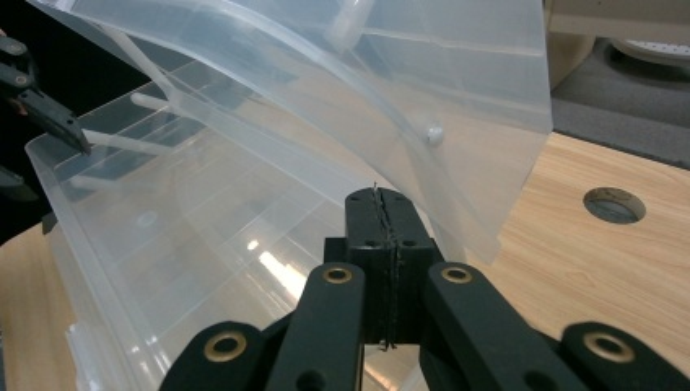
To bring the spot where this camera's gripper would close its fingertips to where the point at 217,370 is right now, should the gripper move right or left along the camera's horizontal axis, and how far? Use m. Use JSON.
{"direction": "left", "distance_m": 0.028}

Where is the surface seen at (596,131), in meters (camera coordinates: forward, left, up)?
(1.320, -0.948, 0.241)

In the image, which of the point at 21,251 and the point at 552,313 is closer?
the point at 552,313

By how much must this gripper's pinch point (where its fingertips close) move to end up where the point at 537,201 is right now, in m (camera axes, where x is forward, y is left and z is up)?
(0.249, -0.190, 0.000)

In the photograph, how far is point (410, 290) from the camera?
0.083 m

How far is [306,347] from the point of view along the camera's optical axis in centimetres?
5.4

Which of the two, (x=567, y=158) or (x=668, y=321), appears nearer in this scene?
(x=668, y=321)

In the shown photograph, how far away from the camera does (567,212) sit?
1.128 feet

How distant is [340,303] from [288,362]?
0.016m

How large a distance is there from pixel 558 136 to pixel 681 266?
192 millimetres

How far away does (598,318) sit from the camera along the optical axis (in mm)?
269

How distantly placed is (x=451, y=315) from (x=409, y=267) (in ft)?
0.070

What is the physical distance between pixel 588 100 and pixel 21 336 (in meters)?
1.821

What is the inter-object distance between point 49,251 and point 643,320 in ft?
2.078

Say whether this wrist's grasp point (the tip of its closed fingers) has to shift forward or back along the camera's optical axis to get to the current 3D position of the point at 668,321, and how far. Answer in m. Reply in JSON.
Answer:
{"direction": "forward", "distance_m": 0.146}

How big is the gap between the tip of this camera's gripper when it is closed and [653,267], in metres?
0.307

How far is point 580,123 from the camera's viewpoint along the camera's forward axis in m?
1.368

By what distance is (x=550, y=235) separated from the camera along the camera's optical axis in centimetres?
32.9

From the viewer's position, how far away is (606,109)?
4.575ft

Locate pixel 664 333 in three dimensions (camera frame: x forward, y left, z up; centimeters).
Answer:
(25.4, -23.1, -9.9)

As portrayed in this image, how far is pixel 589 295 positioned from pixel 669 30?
120.4 cm

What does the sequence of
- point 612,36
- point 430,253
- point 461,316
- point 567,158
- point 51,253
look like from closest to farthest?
1. point 461,316
2. point 430,253
3. point 567,158
4. point 51,253
5. point 612,36

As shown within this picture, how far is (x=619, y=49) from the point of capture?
5.113ft

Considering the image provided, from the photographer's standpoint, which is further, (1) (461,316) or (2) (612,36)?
(2) (612,36)

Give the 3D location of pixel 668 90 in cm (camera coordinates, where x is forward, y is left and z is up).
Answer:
(140.9, -129.6, 42.0)

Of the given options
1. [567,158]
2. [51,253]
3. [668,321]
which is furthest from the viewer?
[51,253]

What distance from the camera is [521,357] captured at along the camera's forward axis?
0.051m
